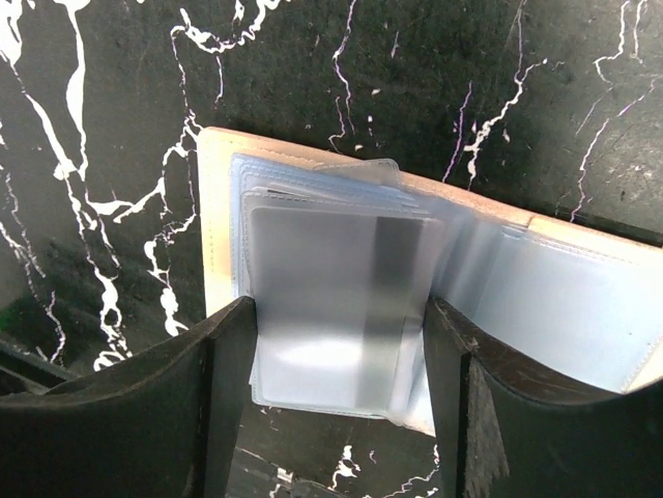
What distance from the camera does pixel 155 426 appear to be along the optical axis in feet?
0.243

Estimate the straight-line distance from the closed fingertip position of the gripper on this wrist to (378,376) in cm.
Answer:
3.0

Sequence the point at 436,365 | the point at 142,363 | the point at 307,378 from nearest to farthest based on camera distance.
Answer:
the point at 142,363, the point at 436,365, the point at 307,378

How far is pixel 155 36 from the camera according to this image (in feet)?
0.449

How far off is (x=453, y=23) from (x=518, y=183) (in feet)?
0.145

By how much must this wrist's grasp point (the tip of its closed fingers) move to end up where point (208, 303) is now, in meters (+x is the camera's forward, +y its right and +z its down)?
(0.039, -0.052, 0.003)

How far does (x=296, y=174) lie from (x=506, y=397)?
9.5cm

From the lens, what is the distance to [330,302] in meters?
0.138

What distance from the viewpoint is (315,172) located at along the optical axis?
0.137 metres

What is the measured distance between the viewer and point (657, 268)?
0.115m

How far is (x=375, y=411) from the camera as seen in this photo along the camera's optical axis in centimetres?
16.7

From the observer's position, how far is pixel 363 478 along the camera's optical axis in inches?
8.67

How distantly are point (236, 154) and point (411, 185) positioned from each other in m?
0.057

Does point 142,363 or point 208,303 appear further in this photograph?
point 208,303

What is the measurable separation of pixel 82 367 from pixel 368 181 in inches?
8.48

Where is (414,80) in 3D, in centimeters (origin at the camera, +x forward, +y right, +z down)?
(11.6, 2.2, -4.4)

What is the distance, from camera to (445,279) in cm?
13.5

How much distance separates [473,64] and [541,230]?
0.158ft

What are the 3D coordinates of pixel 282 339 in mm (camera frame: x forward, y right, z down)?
(148, -16, 30)

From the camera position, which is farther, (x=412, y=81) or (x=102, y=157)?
(x=102, y=157)

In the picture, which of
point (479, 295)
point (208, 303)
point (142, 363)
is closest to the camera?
point (142, 363)

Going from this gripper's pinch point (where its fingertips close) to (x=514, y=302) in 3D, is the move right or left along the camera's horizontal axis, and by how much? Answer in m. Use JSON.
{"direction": "right", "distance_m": 0.054}

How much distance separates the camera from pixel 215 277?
17.8 cm

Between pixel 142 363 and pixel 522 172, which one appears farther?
pixel 522 172

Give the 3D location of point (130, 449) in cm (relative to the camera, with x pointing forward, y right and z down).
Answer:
(6.6, -2.9, 2.9)

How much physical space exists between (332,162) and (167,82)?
0.191ft

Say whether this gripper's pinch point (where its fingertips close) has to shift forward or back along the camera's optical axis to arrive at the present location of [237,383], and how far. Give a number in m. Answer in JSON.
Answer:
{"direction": "back", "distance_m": 0.027}
